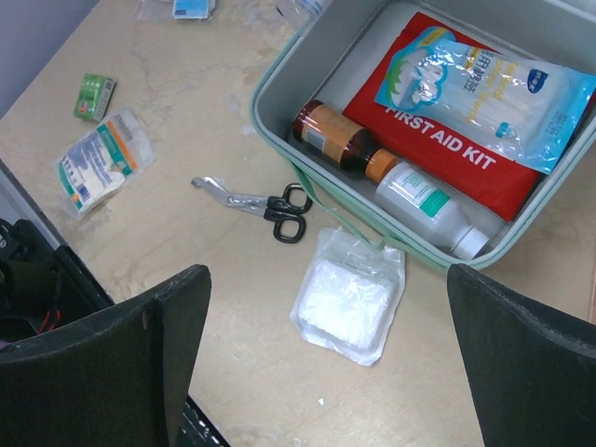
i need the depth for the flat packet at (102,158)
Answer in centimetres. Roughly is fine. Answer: Approximately 51 cm.
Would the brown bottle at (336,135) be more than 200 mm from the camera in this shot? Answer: Yep.
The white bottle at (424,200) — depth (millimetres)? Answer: Looks like 330 mm.
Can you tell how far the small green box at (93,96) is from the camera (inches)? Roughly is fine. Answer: 21 in or so.
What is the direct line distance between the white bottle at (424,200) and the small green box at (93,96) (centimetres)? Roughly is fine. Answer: About 43 cm apart.
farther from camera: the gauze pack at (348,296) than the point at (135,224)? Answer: Nope.
